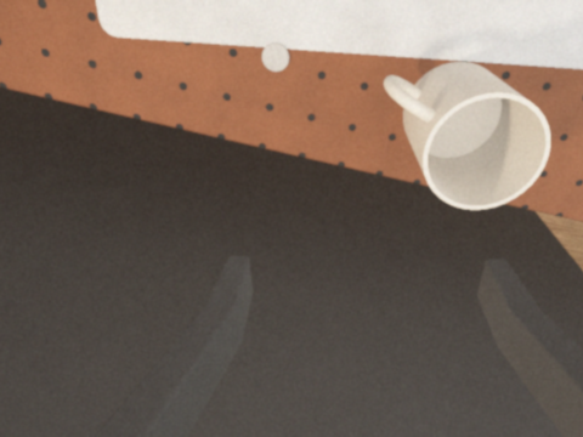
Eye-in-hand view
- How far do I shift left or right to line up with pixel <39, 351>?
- I'd say 27.5 cm to the left.
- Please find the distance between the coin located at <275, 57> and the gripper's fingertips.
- I'd put it at 30.3 cm.
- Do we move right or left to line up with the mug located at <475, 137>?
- That's right.
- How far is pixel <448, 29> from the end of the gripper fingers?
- Distance is 31.4 cm.
